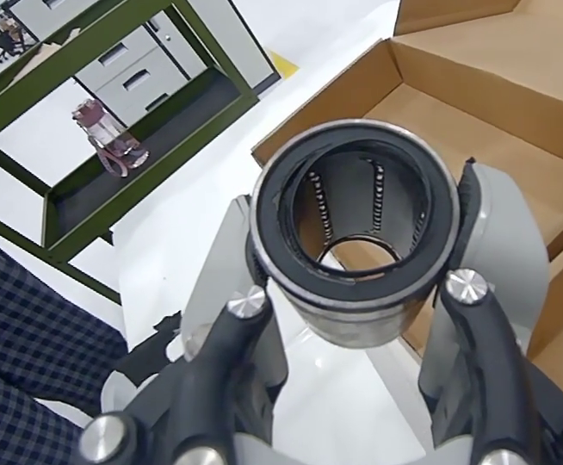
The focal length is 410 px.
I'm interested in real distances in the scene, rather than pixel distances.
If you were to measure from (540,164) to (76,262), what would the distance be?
6.548ft

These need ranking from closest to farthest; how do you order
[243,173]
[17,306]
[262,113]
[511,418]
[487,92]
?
[511,418] < [487,92] < [243,173] < [262,113] < [17,306]

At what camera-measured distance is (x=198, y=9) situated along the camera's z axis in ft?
5.892

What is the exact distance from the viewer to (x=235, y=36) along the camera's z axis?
192.1cm

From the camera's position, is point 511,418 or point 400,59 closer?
point 511,418

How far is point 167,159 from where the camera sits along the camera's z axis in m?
1.068

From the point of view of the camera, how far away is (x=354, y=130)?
0.371 feet

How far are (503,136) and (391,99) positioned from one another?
166 millimetres

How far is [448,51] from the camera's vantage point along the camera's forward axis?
0.382m

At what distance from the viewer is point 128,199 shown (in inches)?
42.93

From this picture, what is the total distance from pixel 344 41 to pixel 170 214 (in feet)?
1.236

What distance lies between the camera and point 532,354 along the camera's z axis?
0.253 m

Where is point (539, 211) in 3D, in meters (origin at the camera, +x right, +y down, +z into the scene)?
(0.206, -0.015, 0.303)

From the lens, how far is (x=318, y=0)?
2419 millimetres

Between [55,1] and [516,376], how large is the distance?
78.73 inches

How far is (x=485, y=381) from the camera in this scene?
0.068m

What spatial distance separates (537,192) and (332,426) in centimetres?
25.2

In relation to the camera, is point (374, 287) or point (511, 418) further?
point (374, 287)

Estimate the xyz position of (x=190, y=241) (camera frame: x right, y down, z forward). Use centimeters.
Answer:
(-11.9, 1.2, 57.1)

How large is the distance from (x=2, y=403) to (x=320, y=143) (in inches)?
29.64

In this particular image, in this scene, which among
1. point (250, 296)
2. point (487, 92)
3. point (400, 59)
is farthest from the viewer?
point (400, 59)

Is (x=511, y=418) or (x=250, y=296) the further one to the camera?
(x=250, y=296)

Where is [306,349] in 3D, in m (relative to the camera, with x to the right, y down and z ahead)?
(0.020, 0.103, 0.374)
